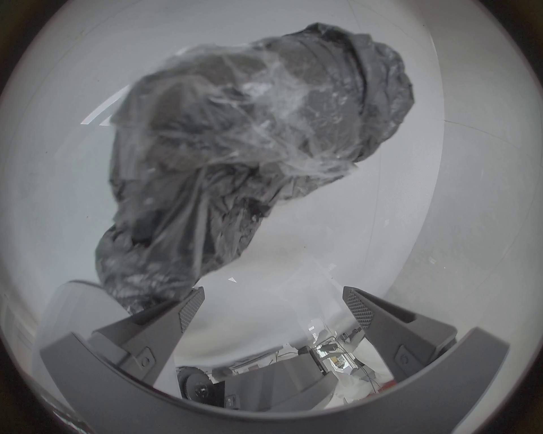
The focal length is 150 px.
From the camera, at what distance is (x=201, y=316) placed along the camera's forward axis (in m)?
0.15

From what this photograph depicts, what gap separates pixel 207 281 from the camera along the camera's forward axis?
0.427 feet

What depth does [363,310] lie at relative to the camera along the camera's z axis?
0.206 ft
